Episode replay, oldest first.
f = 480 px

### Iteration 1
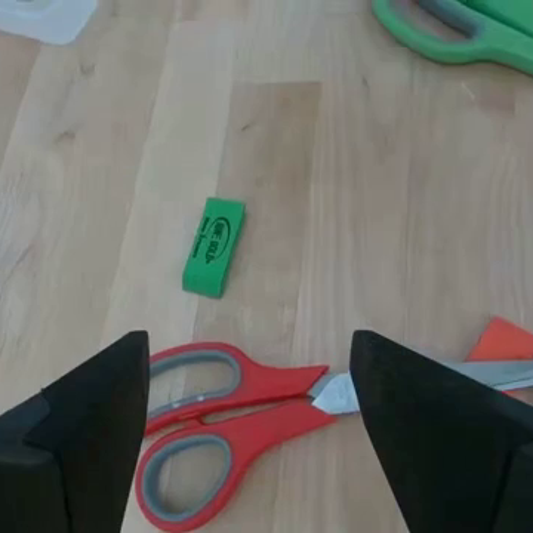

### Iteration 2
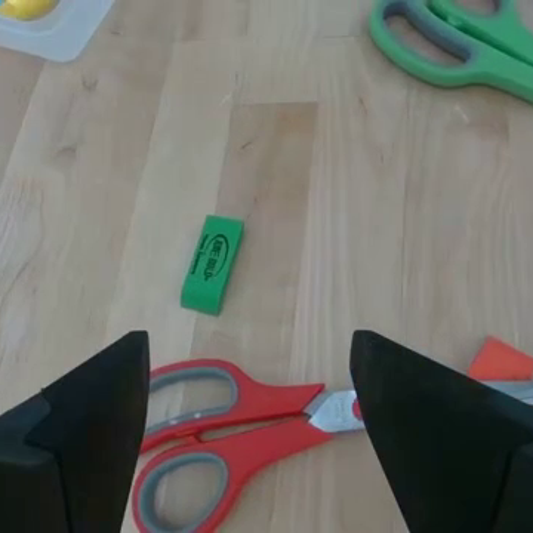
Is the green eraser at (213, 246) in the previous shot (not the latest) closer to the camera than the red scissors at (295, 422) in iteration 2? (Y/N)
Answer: N.
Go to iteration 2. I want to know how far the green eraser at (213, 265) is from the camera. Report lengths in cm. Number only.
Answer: 23.5
